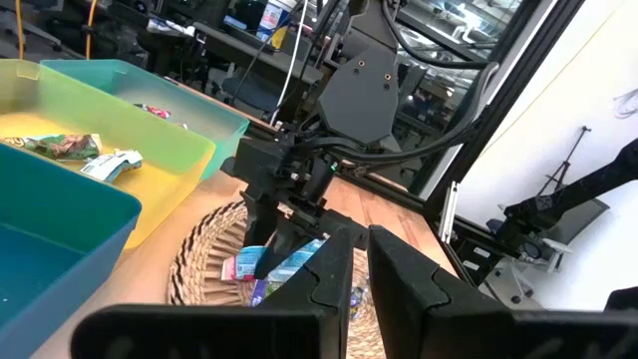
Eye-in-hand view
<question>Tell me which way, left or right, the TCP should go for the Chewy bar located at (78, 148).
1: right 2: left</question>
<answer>2: left</answer>
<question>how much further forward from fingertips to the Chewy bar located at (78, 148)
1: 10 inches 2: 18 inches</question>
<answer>1: 10 inches</answer>
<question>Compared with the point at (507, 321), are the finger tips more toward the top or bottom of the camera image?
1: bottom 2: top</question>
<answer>2: top</answer>
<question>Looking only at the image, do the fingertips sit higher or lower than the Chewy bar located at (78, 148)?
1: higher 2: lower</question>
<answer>2: lower</answer>
